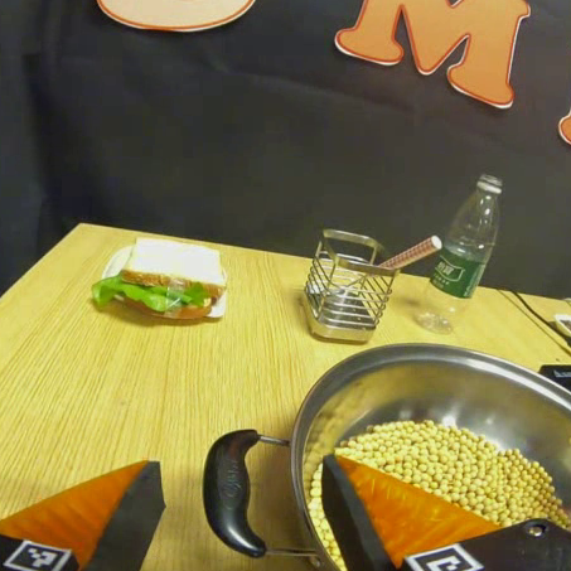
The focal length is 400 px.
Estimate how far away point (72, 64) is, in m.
0.596
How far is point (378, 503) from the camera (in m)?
0.107
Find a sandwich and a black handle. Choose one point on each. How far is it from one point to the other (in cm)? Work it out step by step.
Sandwich: pixel (168, 281), depth ≈ 38.8 cm
Black handle: pixel (223, 464), depth ≈ 15.2 cm
Gap across the image ≈ 10.5 cm
Depth gap = 38.8 - 15.2 = 23.6 cm
Straight-line distance = sqrt(gap across the image^2 + depth gap^2) = sqrt(10.5^2 + 23.6^2) = 25.8 cm
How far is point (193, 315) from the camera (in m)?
0.388
